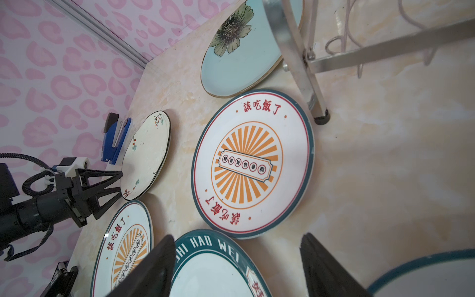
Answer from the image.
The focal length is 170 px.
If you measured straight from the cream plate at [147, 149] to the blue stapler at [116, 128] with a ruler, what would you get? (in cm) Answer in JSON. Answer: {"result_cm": 21.3}
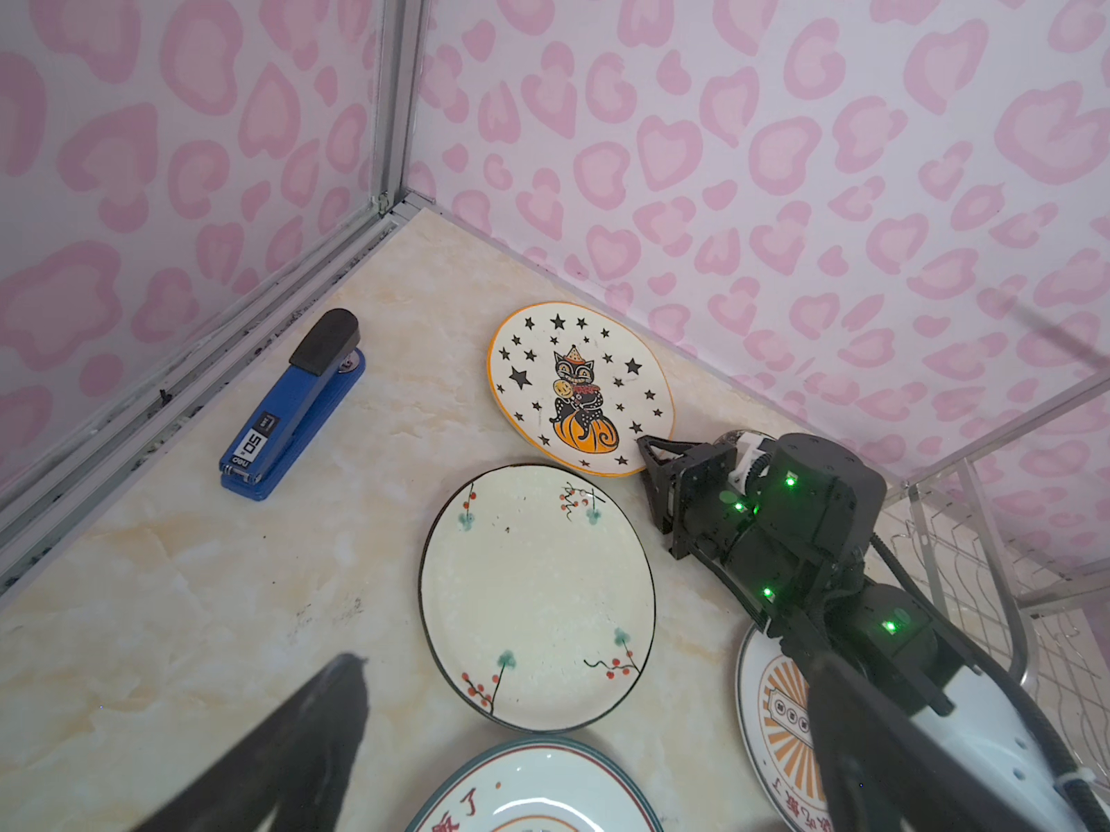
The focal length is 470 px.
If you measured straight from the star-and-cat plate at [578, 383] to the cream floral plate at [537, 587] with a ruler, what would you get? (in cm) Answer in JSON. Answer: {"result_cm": 22.0}
